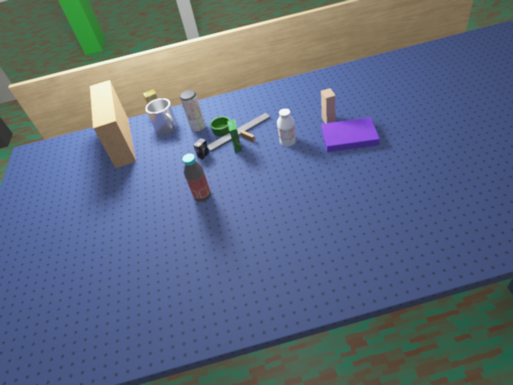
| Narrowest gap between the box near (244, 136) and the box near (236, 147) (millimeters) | 17 mm |
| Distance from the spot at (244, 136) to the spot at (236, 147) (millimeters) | 64 mm |
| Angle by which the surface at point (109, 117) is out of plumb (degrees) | 90 deg |
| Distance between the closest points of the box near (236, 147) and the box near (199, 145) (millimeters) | 77 mm |
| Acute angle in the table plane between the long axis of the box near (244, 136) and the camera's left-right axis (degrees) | 40 deg |
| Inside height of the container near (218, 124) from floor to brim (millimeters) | 29 mm |
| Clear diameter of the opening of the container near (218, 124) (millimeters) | 60 mm |
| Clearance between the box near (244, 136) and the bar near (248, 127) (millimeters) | 11 mm |
